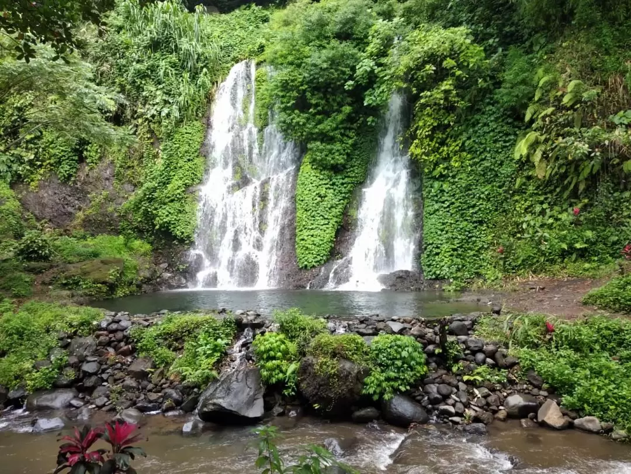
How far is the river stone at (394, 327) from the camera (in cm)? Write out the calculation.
Endpoints: (386, 327), (406, 328)
True span ≈ 31.7 cm
Apparent span = √((406 - 386)² + (328 - 327)²) = 20 px
Focal length ≈ 440 px
Depth = focal length · true span / apparent span = 440 · 31.7 / 20 = 697.4 cm
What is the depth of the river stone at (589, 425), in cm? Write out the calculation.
Endpoints: (573, 421), (602, 426)
True span ≈ 34.1 cm
Apparent span = √((602 - 573)² + (426 - 421)²) = 29 px
Depth = focal length · true span / apparent span = 440 · 34.1 / 29 = 517.4 cm
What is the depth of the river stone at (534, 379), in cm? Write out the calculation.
Endpoints: (527, 373), (542, 386)
True span ≈ 27.3 cm
Apparent span = √((542 - 527)² + (386 - 373)²) = 20 px
Depth = focal length · true span / apparent span = 440 · 27.3 / 20 = 600.6 cm
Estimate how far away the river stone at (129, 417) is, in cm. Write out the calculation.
Endpoints: (118, 413), (140, 422)
True span ≈ 31.4 cm
Apparent span = √((140 - 118)² + (422 - 413)²) = 24 px
Depth = focal length · true span / apparent span = 440 · 31.4 / 24 = 575.7 cm
